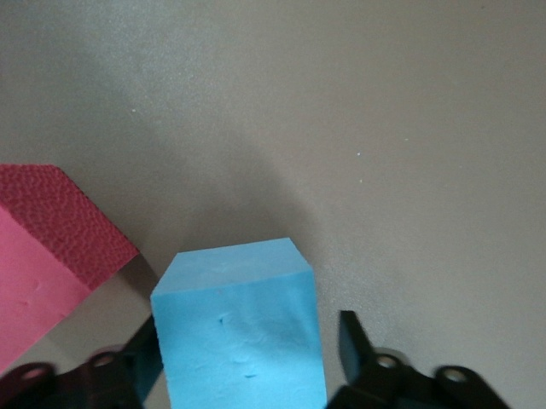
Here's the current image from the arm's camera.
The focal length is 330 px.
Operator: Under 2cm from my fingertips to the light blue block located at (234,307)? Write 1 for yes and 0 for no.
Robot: 0
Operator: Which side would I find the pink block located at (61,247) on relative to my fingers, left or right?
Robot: Left, I think.
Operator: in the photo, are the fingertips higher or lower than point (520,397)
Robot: In the photo, the fingertips appear higher than point (520,397).
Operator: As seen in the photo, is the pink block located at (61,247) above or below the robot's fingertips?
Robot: The pink block located at (61,247) appears above the robot's fingertips in the photo.
